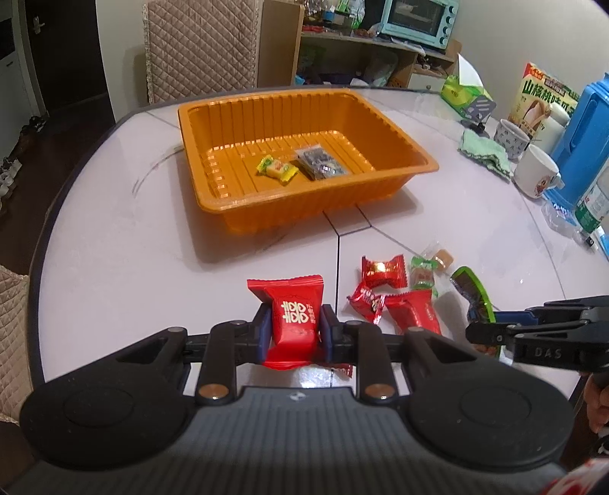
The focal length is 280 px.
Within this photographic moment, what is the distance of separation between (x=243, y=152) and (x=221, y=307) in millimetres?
228

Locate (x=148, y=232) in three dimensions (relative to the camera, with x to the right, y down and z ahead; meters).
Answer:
(-0.163, -0.010, 0.280)

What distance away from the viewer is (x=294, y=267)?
0.276 metres

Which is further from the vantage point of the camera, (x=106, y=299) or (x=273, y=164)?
(x=273, y=164)

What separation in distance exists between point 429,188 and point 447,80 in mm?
527

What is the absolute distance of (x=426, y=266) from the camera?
10.80 inches

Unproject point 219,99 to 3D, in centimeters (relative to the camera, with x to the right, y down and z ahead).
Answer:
(-10.7, -19.4, 34.5)

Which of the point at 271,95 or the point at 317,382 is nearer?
the point at 317,382

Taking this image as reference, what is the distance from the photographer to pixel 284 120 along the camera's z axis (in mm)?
395

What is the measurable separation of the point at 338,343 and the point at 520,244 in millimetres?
416

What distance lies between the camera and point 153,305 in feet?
0.758

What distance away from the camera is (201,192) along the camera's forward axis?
0.226 metres

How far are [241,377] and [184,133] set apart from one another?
0.255 m

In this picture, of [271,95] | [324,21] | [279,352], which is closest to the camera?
[279,352]

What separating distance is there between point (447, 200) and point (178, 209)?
1.202 feet

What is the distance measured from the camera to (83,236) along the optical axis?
263 millimetres

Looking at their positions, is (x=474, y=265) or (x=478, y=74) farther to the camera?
(x=478, y=74)

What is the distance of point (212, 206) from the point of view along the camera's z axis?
218 millimetres

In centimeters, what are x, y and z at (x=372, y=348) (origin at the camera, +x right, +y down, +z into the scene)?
(2.4, 3.4, 8.3)

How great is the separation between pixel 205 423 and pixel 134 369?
0.028 meters

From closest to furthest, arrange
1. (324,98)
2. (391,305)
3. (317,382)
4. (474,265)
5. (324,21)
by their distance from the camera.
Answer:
(317,382)
(391,305)
(474,265)
(324,98)
(324,21)

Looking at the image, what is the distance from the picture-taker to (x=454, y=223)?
34.8 centimetres

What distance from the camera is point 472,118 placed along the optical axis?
0.550 metres
